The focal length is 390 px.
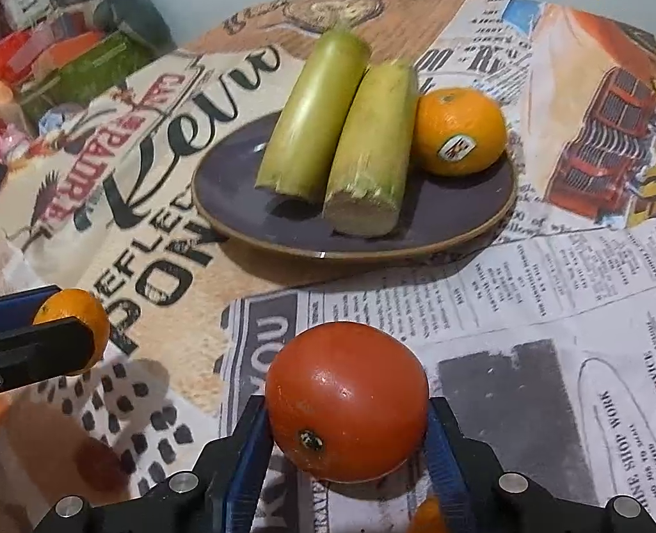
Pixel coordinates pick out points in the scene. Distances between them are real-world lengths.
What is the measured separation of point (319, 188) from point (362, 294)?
61mm

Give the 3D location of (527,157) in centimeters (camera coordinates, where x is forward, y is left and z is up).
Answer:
(22.7, -12.7, 7.4)

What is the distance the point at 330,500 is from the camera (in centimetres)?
12.1

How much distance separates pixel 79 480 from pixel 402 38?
18.96 inches

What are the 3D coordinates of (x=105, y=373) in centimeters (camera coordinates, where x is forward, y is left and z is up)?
(17.1, 11.3, -5.0)

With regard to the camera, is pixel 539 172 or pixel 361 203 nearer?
pixel 361 203

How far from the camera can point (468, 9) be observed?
42.2 cm

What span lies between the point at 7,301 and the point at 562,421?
22.4cm

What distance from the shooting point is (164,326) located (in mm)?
189

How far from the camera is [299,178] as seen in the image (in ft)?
0.641

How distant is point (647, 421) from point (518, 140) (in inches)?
7.65

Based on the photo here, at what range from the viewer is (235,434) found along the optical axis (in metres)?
0.092

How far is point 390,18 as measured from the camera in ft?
1.406

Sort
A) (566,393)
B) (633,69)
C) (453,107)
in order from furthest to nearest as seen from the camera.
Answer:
(633,69) → (453,107) → (566,393)

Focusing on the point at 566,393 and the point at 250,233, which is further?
the point at 250,233

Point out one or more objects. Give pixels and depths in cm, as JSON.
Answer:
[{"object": "dark purple plate", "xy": [241, 202], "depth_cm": 22.0}, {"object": "dark red fruit", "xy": [100, 464], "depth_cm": 13.6}, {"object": "red tomato", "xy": [347, 400], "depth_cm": 9.3}]

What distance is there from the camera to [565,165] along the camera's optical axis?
0.710ft

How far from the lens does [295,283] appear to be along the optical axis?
0.628 feet
